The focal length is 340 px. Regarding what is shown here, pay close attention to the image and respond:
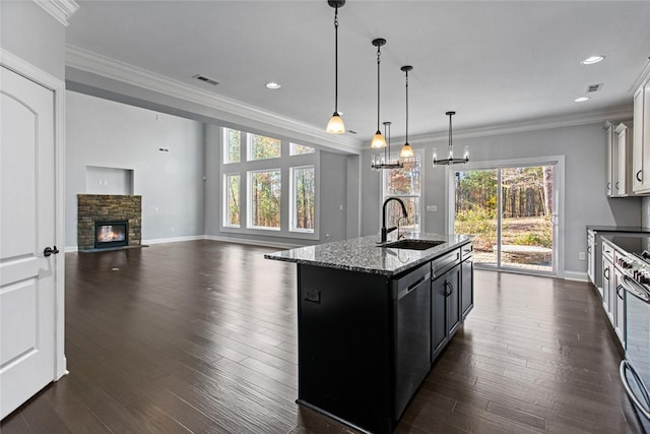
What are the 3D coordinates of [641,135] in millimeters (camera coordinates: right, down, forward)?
(3243, -833, 3441)

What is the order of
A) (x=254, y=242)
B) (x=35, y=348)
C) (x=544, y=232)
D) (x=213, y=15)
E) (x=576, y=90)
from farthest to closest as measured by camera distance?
1. (x=254, y=242)
2. (x=544, y=232)
3. (x=576, y=90)
4. (x=213, y=15)
5. (x=35, y=348)

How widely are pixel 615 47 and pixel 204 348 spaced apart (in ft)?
15.4

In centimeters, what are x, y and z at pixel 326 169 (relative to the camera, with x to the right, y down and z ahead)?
(4, -122, 861)

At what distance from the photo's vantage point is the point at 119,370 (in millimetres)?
2506

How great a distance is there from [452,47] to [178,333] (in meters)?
3.80

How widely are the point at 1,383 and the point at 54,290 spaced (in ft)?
1.98

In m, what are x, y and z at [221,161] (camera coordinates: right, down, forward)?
(-3.45, -1.87, 11.24)

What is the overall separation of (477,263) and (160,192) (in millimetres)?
9212

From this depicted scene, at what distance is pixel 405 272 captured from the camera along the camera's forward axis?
1.95 metres

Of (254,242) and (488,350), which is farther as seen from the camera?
(254,242)

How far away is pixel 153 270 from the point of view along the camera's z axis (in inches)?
243

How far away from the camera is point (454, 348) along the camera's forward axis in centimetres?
296

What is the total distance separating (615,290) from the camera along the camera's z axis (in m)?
3.03

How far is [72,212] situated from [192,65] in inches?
281

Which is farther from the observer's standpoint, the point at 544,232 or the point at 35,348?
the point at 544,232

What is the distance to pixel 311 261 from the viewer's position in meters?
1.96

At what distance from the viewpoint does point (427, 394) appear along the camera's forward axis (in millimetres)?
2227

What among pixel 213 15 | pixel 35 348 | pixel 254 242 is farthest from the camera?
pixel 254 242

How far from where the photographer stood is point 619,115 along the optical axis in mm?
5160

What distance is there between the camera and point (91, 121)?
8852 mm

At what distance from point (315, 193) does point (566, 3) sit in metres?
6.74

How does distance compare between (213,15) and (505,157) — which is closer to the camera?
(213,15)
